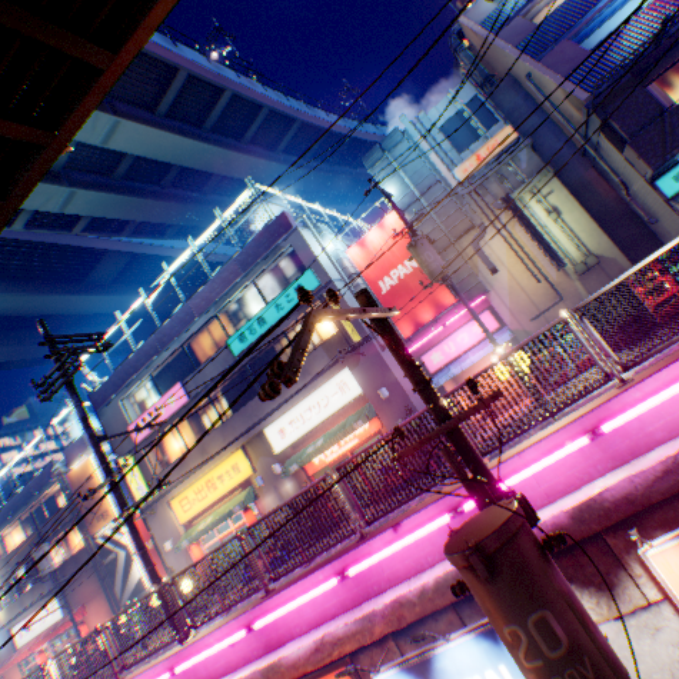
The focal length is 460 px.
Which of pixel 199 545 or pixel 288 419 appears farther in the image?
pixel 199 545

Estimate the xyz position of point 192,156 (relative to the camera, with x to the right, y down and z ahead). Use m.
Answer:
(-9.43, -11.90, 29.17)

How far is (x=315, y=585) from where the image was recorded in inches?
337

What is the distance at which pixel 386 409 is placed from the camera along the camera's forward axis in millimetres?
19133

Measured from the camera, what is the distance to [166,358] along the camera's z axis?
24733 mm

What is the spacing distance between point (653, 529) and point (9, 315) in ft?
137

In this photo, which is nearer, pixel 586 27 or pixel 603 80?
pixel 603 80

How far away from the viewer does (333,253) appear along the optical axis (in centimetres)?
2118

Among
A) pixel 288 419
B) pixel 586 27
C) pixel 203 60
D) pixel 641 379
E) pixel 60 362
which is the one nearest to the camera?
pixel 641 379

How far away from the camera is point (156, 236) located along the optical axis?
123 ft

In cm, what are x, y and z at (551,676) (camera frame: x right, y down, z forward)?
(176, 276, 397)

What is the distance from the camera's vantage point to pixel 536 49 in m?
16.3

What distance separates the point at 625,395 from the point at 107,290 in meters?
42.6

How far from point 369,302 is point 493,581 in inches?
125

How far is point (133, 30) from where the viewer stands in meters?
6.88

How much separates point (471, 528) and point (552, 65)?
1759cm

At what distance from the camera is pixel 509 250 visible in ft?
59.1

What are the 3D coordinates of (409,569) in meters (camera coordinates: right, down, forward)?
(1.16, 3.65, 7.71)

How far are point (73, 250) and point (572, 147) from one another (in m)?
35.2

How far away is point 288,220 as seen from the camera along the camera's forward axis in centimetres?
2060

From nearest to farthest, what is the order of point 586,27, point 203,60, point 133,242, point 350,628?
1. point 350,628
2. point 586,27
3. point 203,60
4. point 133,242

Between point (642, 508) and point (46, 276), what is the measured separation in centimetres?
4118

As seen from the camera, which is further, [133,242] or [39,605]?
[133,242]
